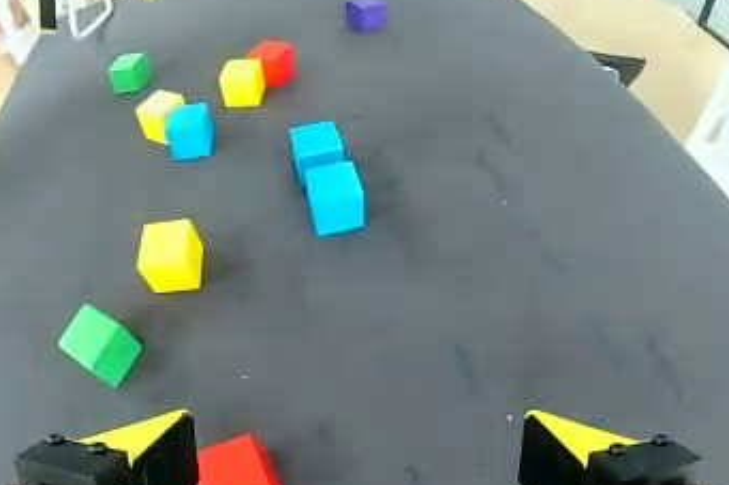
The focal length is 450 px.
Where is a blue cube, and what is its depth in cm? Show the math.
Location: (334, 191)
Endpoints: (330, 165), (343, 232)
Span in the image = sqrt((343 - 330)^2 + (232 - 165)^2) = 68 px
Real span ≈ 4.1 cm
Depth = focal length * real span / span in the image = 450 * 4.1 / 68 = 27.1 cm
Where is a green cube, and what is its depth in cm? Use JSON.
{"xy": [92, 340], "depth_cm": 19.8}
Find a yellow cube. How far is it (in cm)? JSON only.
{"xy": [169, 253], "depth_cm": 23.1}
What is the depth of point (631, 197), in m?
0.303
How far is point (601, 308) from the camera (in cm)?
24.8
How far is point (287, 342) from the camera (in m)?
0.235
